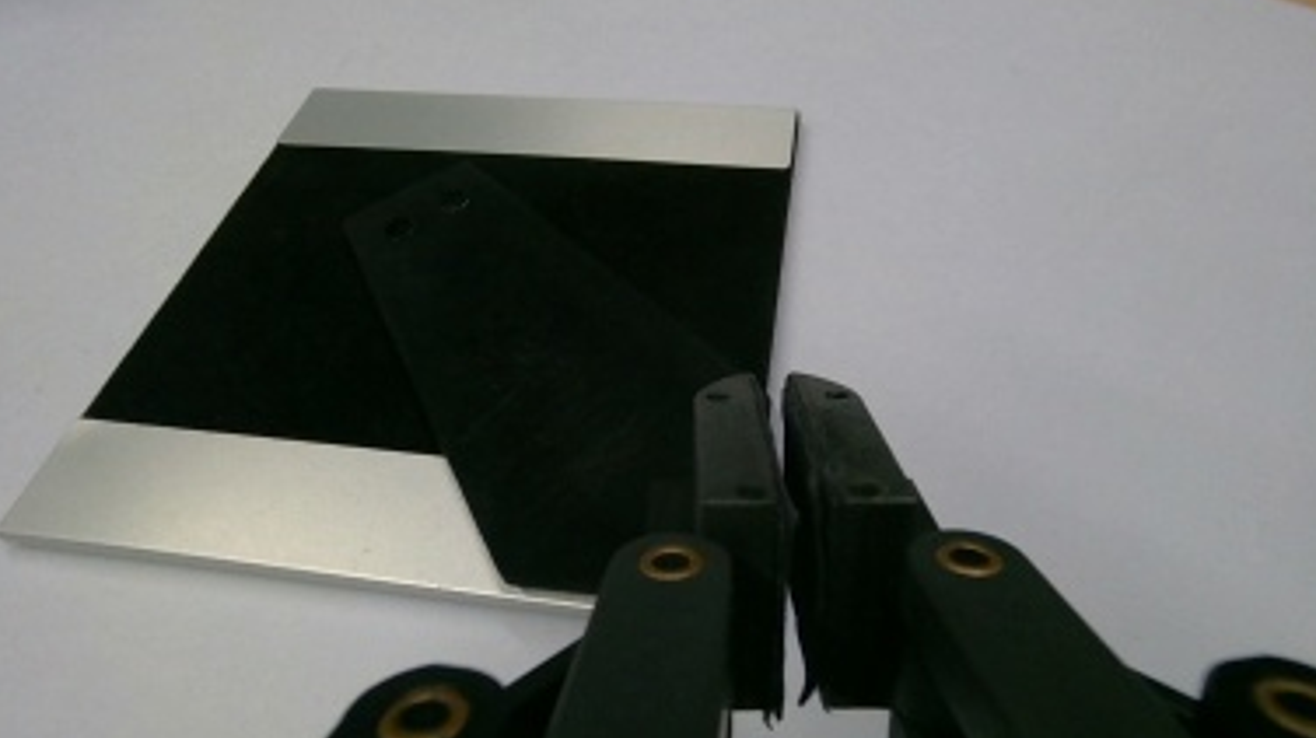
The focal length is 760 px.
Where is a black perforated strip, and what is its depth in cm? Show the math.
Position in the image: (526, 386)
Opposite edges: (431, 421), (663, 313)
Span in the image = √((663 − 431)² + (421 − 313)²) = 256 px
True span ≈ 6.1 cm
Distance = focal length × true span ÷ span in the image = 760 × 6.1 ÷ 256 = 18.1 cm
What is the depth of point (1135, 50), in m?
0.262
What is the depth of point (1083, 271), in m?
0.205
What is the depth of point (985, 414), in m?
0.181
